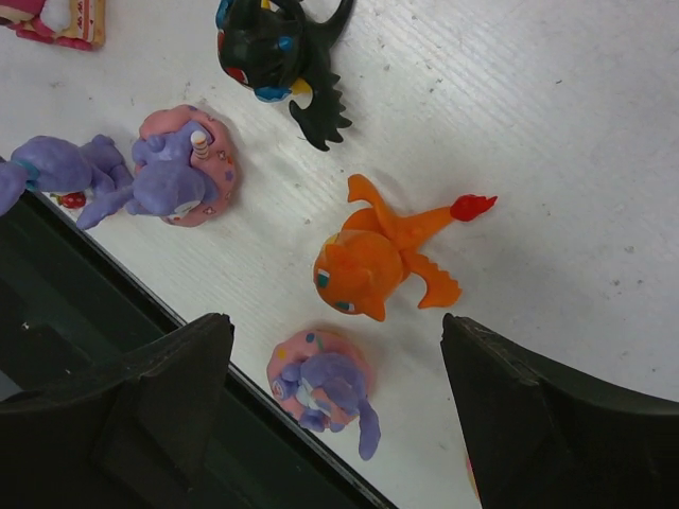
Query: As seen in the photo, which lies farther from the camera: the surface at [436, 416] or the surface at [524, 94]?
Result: The surface at [436, 416].
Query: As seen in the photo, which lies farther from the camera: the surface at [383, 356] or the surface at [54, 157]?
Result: The surface at [383, 356].
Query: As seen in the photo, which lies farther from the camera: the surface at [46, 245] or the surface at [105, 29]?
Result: The surface at [46, 245].
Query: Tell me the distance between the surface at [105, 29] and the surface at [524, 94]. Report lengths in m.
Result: 0.226 metres.
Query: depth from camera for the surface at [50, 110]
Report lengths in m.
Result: 0.253 metres.
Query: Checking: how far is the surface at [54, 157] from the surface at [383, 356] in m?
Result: 0.203 metres.
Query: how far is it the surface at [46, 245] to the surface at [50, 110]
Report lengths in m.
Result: 0.089 metres.
